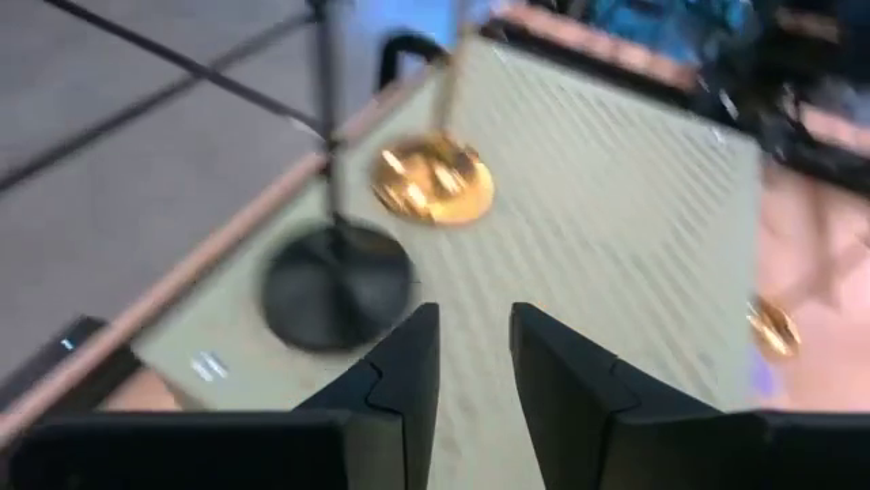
To reach the black holder near (340, 274), the shiny gold holder near (775, 332) would have to move horizontally in the image, toward the left.
the shiny gold holder near (775, 332) is the destination; in depth from the camera, the black holder near (340, 274) goes farther
The vertical direction in the image that takes the gripper away from the shiny gold holder near (775, 332) is up.
